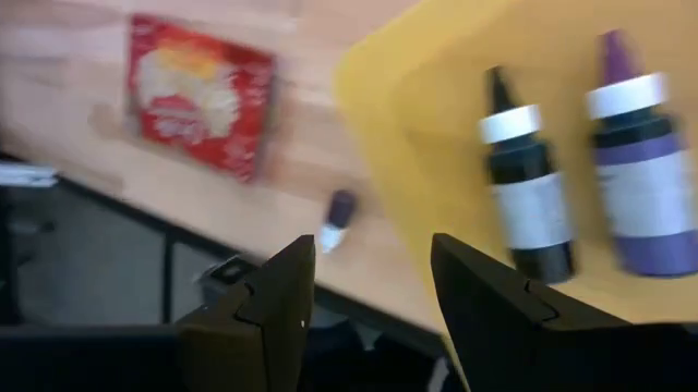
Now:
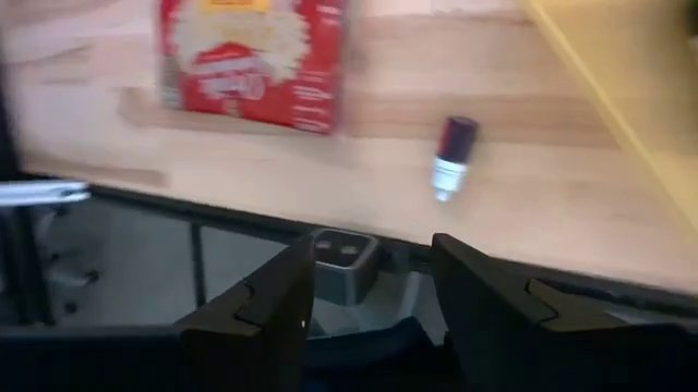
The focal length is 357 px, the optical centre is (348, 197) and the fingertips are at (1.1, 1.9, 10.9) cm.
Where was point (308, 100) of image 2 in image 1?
[234, 155]
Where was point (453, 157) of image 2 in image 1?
[334, 222]
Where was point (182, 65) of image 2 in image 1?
[142, 102]
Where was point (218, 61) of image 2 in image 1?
[169, 108]
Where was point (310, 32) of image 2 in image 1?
[239, 105]
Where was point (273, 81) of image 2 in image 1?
[209, 134]
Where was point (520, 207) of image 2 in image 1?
[382, 268]
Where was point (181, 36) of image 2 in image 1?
[143, 79]
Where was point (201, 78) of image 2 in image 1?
[155, 117]
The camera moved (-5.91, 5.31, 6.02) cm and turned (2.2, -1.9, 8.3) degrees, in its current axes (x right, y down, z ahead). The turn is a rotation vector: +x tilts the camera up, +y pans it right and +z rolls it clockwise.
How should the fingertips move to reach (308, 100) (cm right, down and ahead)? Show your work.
In image 1: (234, 155)
Lens distortion: small
Without the rotation = (234, 155) rotated by (-2.2, 1.9, -8.3) degrees = (243, 185)
Shift in y = 185 - 100 = 85 px
Pixels from centre = 185 - 197 = -12 px
Depth = (focal length * move down - pixels from centre * move ahead) / shift = (357 * 5.31 - (-12) * 6.02) / 85 = (1895.67 - (-72.24)) / 85 = 1967.91 / 85 = 23.2 cm
Right of the camera = (x - centre x) * depth / focal length = (308 - 348) * 23.2 / 357 = -2.6 cm
Down from the camera = (y - centre y) * depth / focal length = (100 - 197) * 23.2 / 357 = -6.3 cm
Offset = (right, down, depth) - fingertips = (-2.6, -6.3, 23.2) - (1.1, 1.9, 10.9) = (-3.7, -8.2, 12.3) cm
Would the fingertips close on that exact spot? no
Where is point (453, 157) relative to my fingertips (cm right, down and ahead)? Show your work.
In image 1: (334, 222)
Lens distortion: small
Without the rotation = (334, 222) rotated by (-2.2, 1.9, -8.3) degrees = (351, 237)
Shift in x = 351 - 453 = -102 px
Pixels from centre = 351 - 348 = 3 px
Depth = (focal length * move right - pixels from centre * move ahead) / shift = (357 * (-5.91) - 3 * 6.02) / (-102) = (-2109.87 - 18.06) / (-102) = -2127.93 / (-102) = 20.9 cm
Right of the camera = (x - centre x) * depth / focal length = (453 - 348) * 20.9 / 357 = 6.1 cm
Down from the camera = (y - centre y) * depth / focal length = (157 - 197) * 20.9 / 357 = -2.3 cm
Offset = (right, down, depth) - fingertips = (6.1, -2.3, 20.9) - (1.1, 1.9, 10.9) = (5.0, -4.2, 10.0) cm
Would the fingertips close on that exact spot? no
